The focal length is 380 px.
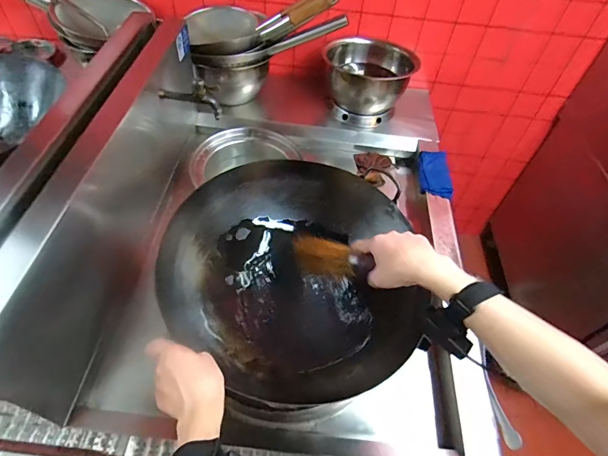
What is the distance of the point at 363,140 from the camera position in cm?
128.3

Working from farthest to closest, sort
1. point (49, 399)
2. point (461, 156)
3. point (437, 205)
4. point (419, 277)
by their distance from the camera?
point (461, 156) > point (437, 205) > point (49, 399) > point (419, 277)

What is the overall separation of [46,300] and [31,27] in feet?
4.150

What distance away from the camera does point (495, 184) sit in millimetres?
1796

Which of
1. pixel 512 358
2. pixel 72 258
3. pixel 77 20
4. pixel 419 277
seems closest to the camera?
pixel 512 358

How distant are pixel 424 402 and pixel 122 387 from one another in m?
0.633

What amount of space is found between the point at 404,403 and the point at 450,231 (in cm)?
43.4

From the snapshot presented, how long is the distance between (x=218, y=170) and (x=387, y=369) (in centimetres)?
70.4

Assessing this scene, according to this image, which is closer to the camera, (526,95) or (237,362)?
(237,362)

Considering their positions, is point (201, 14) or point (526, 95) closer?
point (201, 14)

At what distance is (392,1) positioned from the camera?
1.217 meters

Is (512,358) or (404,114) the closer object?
(512,358)

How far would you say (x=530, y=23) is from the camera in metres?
1.234

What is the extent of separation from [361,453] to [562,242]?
3.391 ft

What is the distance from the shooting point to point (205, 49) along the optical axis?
3.527 feet

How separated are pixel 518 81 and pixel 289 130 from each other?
2.924 ft

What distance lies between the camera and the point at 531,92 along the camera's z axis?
1.450 meters

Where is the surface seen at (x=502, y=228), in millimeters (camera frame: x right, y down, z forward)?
(853, 1, 1645)

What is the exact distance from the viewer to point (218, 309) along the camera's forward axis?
2.379ft

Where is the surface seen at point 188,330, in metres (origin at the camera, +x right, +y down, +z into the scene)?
(-0.197, 0.174, 0.653)

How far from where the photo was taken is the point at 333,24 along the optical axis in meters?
1.065

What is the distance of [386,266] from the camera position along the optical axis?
53.2cm

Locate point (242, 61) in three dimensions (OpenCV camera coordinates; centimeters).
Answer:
(-17.8, -48.8, 112.0)
